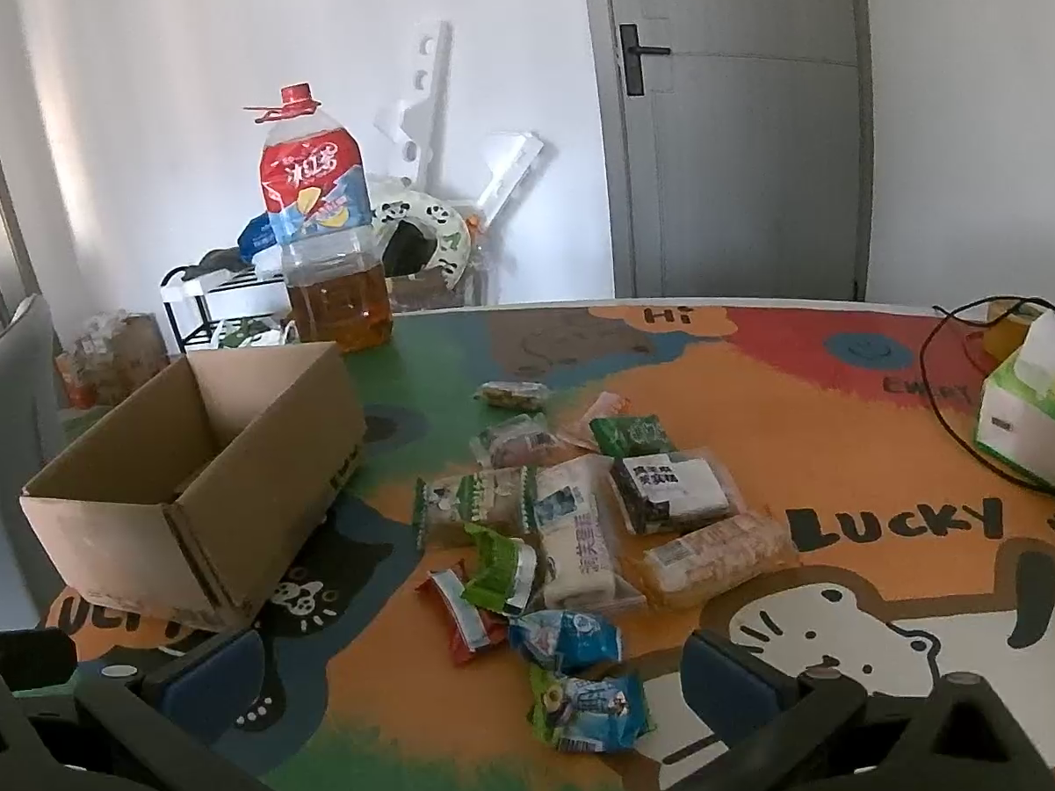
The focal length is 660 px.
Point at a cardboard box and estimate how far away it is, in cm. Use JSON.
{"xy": [178, 511], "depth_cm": 31.0}
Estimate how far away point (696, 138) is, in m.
1.73
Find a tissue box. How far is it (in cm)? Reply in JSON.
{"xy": [1013, 413], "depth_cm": 35.9}
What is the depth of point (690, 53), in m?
1.57
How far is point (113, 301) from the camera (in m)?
2.52
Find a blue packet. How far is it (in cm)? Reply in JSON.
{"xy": [554, 639], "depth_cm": 30.3}
